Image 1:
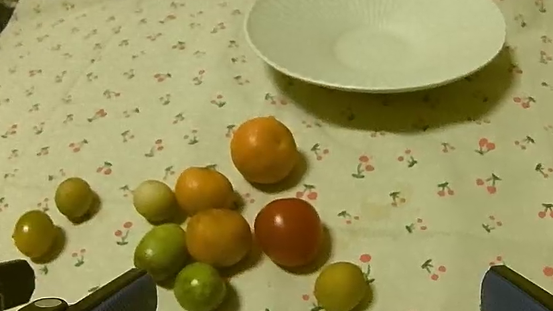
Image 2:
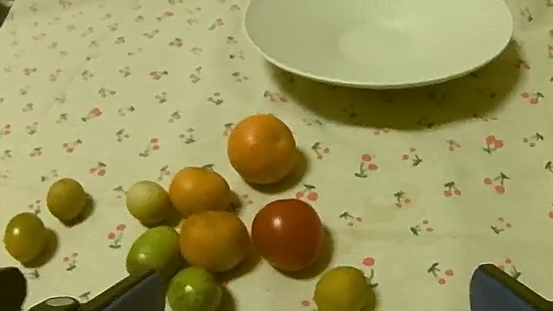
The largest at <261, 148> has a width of four centimetres.
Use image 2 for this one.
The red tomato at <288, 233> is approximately four centimetres in width.
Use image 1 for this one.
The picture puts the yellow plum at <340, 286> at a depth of twenty-four centimetres.
